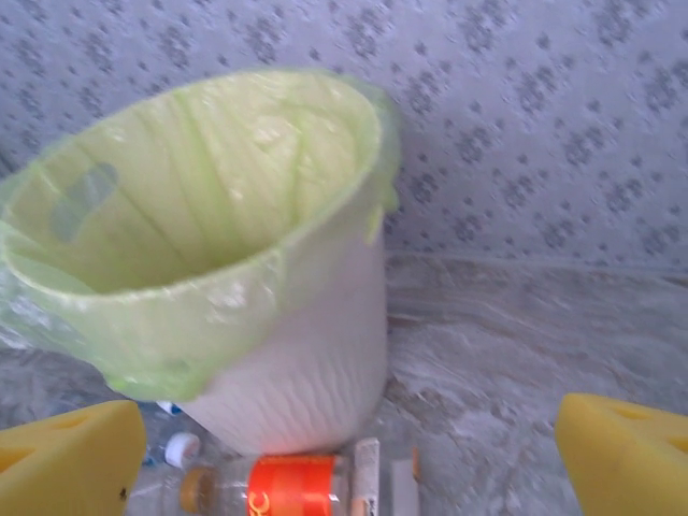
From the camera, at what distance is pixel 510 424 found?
0.421 meters

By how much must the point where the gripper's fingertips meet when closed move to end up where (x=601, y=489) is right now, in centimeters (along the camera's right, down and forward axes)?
(4.8, 0.9, -1.4)

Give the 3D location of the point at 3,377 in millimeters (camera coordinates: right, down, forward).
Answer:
(-459, 160, 558)

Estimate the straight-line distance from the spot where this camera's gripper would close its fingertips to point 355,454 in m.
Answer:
0.362

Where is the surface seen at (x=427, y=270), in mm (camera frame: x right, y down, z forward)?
(113, 16, 581)

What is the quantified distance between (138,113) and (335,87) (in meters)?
0.180

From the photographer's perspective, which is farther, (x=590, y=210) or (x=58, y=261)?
(x=590, y=210)

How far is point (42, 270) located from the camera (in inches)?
9.08

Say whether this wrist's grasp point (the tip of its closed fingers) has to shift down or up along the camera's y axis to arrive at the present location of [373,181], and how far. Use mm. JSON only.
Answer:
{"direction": "up", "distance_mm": 81}

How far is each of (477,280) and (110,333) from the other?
17.81 inches

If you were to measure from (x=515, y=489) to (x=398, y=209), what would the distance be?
356mm

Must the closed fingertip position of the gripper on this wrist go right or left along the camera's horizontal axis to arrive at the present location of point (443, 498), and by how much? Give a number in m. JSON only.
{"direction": "right", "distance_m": 0.089}

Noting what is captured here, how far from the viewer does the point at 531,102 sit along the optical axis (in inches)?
17.19

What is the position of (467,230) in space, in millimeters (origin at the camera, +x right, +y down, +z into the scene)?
(168, -39, 581)

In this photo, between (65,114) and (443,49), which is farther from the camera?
(65,114)

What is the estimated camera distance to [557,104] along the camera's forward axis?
0.432m

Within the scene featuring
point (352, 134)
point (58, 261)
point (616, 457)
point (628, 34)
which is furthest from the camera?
point (628, 34)

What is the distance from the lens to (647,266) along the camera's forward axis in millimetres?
533

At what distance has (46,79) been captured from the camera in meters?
0.579

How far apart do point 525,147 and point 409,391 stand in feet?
0.996

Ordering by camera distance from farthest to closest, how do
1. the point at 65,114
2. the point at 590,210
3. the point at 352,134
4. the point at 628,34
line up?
the point at 65,114 > the point at 590,210 > the point at 628,34 > the point at 352,134

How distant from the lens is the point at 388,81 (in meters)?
0.460

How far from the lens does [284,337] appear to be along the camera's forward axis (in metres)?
0.247

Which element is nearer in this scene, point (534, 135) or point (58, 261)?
point (58, 261)

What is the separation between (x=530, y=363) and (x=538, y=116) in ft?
0.882

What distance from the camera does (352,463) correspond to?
40.5 centimetres

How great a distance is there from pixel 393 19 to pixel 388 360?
1.185 feet
